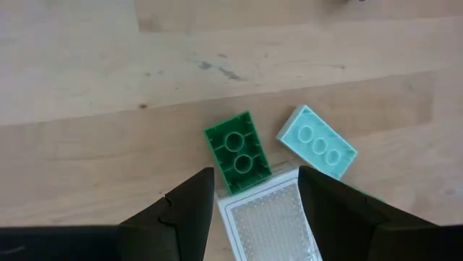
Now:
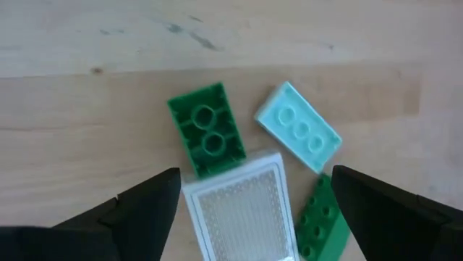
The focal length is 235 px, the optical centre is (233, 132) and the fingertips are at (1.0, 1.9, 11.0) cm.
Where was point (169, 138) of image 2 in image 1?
[203, 159]
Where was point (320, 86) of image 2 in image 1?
[335, 104]
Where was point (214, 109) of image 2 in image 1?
[242, 134]
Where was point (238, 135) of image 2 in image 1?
[263, 155]
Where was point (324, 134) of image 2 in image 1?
[340, 148]
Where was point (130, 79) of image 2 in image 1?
[170, 111]
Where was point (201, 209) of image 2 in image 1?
[233, 219]
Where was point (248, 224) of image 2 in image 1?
[275, 231]
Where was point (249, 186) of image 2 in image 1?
[274, 198]
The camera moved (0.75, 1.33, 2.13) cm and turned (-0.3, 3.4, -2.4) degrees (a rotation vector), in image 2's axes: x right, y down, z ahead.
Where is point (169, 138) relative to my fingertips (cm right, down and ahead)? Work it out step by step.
Same point in image 1: (203, 159)
Lens distortion: small
Without the rotation = (203, 159) rotated by (0.3, -3.4, 2.4) degrees = (188, 156)
Parallax in x = 188 − 169 = 19 px
Pixels from centre = 188 − 233 = -45 px
Depth = (focal length × move right − pixels from centre × move ahead) ÷ parallax = (235 × 0.75 − (-45) × 2.13) ÷ 19 = (176.25 − (-95.85)) ÷ 19 = 272.1 ÷ 19 = 14.3 cm
Right of the camera = (x − centre x) × depth ÷ focal length = (169 − 233) × 14.3 ÷ 235 = -3.9 cm
Down from the camera = (y − centre y) × depth ÷ focal length = (138 − 132) × 14.3 ÷ 235 = 0.4 cm
From the fingertips = (right, down, depth) − fingertips = (-3.9, 0.4, 14.3) − (1.0, 1.9, 11.0) = (-4.9, -1.5, 3.3) cm
Is that point where the fingertips would close? no
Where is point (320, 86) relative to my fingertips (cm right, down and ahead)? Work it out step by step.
Same point in image 1: (335, 104)
Lens distortion: small
Without the rotation = (335, 104) rotated by (0.3, -3.4, 2.4) degrees = (320, 107)
Parallax in y = 107 − 86 = 21 px
Pixels from centre = 107 − 132 = -25 px
Depth = (focal length × move down − pixels from centre × move ahead) ÷ parallax = (235 × 1.33 − (-25) × 2.13) ÷ 21 = (312.55 − (-53.25)) ÷ 21 = 365.8 ÷ 21 = 17.4 cm
Right of the camera = (x − centre x) × depth ÷ focal length = (320 − 233) × 17.4 ÷ 235 = 6.4 cm
Down from the camera = (y − centre y) × depth ÷ focal length = (86 − 132) × 17.4 ÷ 235 = -3.4 cm
From the fingertips = (right, down, depth) − fingertips = (6.4, -3.4, 17.4) − (1.0, 1.9, 11.0) = (5.4, -5.3, 6.4) cm
Is that point where the fingertips would close? no
